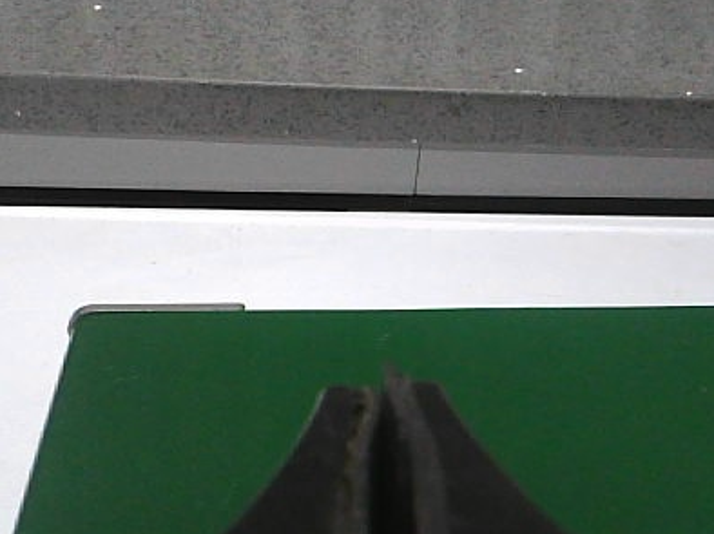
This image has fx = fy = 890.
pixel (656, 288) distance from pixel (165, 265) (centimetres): 31
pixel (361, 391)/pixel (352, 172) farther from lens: pixel (352, 172)
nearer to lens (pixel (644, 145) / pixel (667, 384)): pixel (667, 384)
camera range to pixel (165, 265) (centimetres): 56
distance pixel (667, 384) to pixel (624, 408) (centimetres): 3
